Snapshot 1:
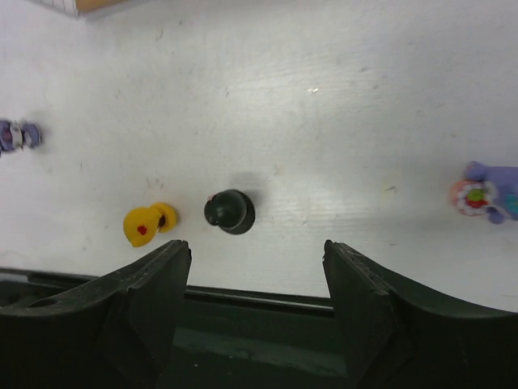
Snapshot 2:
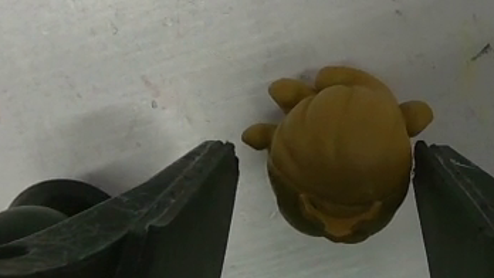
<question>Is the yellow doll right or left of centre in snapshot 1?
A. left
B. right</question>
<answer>A</answer>
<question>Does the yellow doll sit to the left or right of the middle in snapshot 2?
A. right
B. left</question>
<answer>A</answer>
